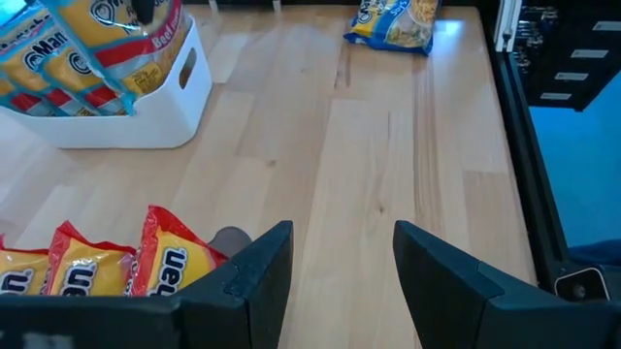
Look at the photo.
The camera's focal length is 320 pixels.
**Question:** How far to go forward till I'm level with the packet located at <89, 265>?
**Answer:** About 5.8 centimeters along the axis.

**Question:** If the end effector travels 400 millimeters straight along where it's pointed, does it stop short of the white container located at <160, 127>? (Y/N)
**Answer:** N.

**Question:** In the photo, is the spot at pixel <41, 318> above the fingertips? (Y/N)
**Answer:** N.

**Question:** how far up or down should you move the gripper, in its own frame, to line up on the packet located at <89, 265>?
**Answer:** The gripper should go 5.6 centimeters down.

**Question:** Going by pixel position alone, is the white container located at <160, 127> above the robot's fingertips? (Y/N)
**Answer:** Y.

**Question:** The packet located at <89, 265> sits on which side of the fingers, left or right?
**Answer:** Easy: left.

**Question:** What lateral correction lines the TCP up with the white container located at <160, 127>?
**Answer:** That's 17.2 centimeters to the left.

